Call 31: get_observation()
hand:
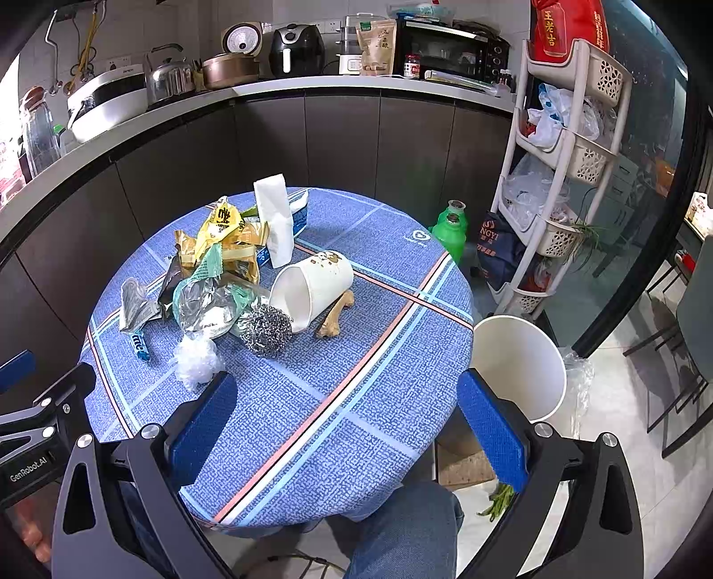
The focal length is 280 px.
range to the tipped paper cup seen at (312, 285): 247 millimeters
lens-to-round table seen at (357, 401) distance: 237 millimeters
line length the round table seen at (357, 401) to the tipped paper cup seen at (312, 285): 113 millimeters
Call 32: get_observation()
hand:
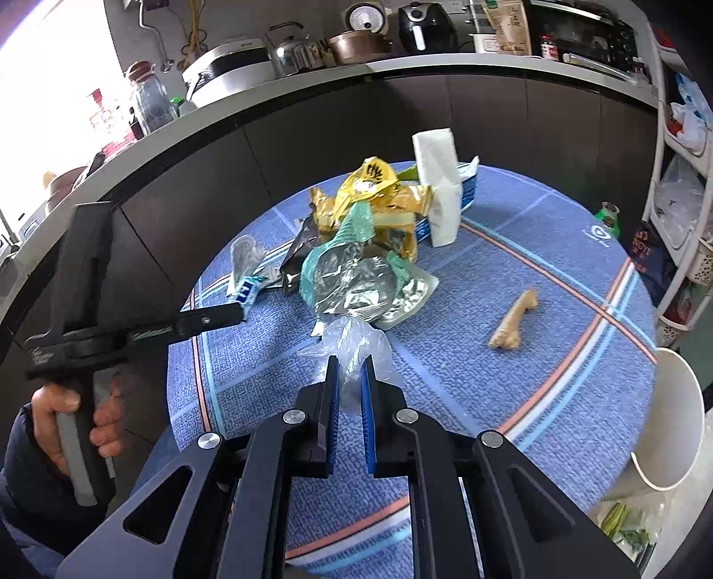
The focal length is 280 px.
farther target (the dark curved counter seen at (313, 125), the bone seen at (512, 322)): the dark curved counter
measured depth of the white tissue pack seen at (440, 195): 248 millimeters
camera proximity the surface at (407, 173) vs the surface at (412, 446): the surface at (412, 446)
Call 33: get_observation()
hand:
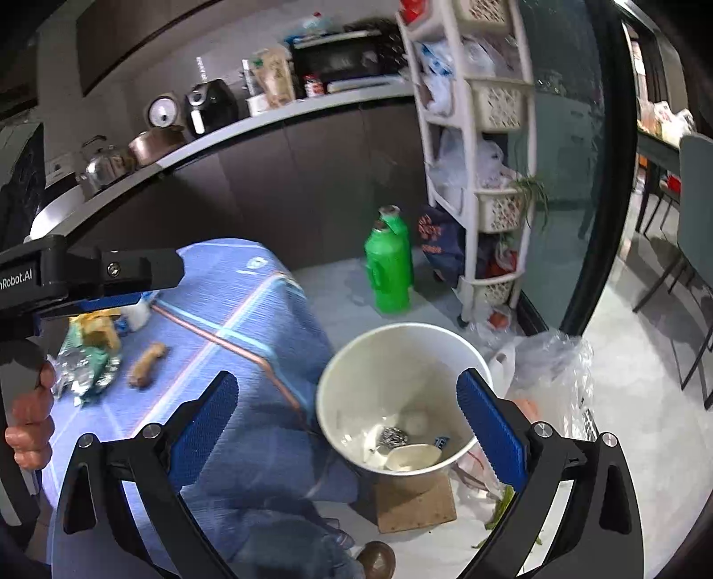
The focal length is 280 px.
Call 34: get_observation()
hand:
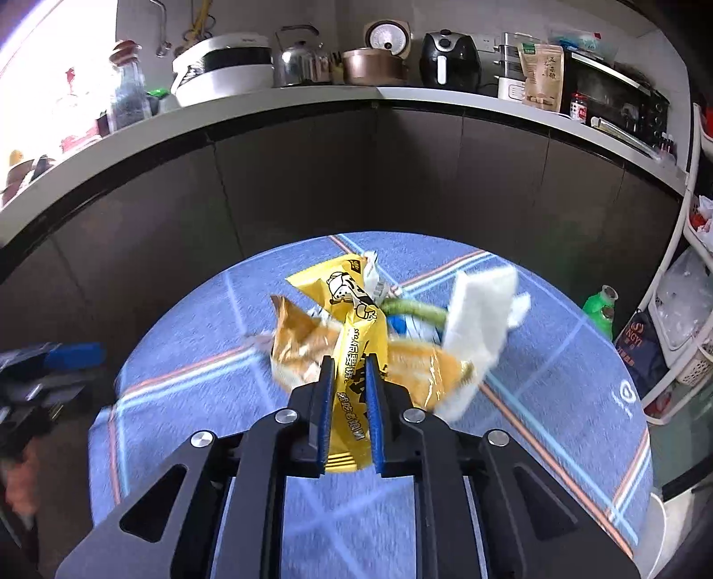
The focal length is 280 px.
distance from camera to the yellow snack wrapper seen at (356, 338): 118 millimeters
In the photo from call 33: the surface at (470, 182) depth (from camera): 591 millimeters
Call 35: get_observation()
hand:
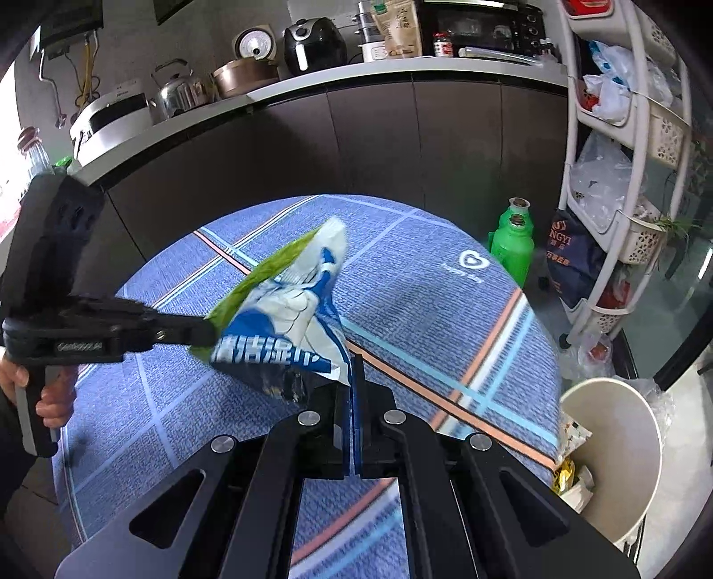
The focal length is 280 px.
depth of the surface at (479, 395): 146 millimeters
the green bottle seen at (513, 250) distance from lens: 661 millimeters
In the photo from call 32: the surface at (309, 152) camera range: 748 millimeters
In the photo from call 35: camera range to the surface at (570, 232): 593 millimeters
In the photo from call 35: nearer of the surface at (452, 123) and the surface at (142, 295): the surface at (142, 295)
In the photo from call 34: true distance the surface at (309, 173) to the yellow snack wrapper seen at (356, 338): 694 millimeters
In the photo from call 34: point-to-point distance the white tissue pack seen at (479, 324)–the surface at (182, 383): 256 millimeters
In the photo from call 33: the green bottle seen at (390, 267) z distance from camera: 907 millimeters
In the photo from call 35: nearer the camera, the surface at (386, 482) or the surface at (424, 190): the surface at (386, 482)
